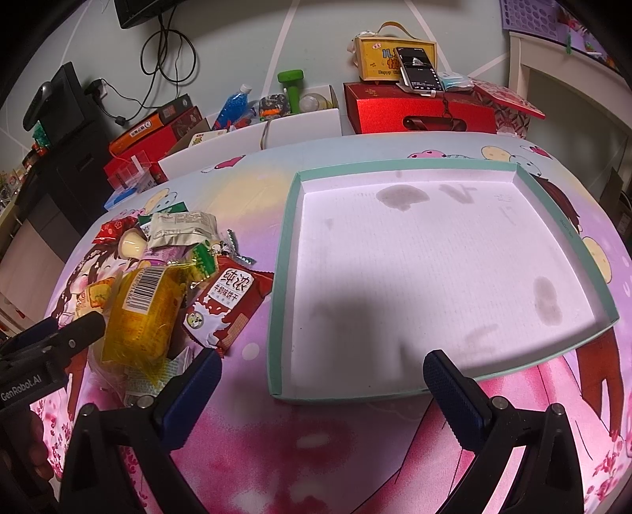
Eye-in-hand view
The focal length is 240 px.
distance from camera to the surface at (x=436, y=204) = 22.8 centimeters
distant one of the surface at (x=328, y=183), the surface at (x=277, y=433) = The surface at (x=328, y=183)
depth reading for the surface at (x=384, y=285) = 18.5 centimeters
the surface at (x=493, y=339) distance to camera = 13.9 centimeters
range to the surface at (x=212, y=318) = 16.8 centimeters
